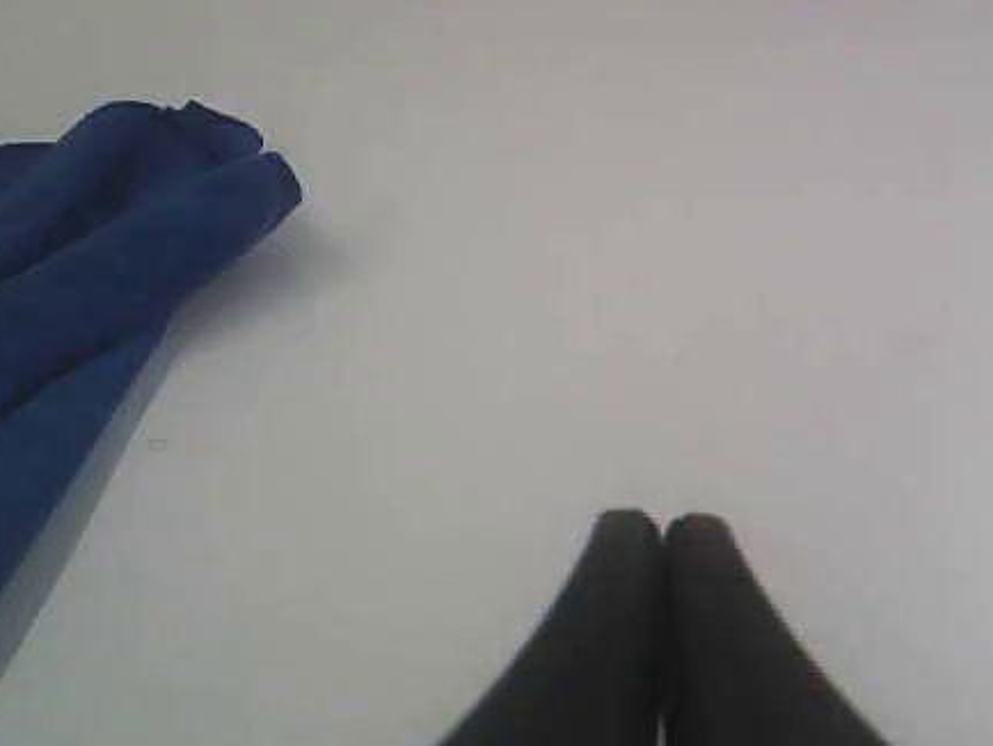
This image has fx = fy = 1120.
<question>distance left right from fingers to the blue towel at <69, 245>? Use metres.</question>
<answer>For the blue towel at <69, 245>: 0.198 metres to the left.</answer>
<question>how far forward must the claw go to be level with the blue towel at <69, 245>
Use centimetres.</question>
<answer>27.2 centimetres forward.</answer>
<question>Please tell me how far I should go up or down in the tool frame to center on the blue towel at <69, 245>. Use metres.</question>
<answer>In the gripper's own frame, the vertical correction needed to align with the blue towel at <69, 245> is 0.047 metres down.</answer>
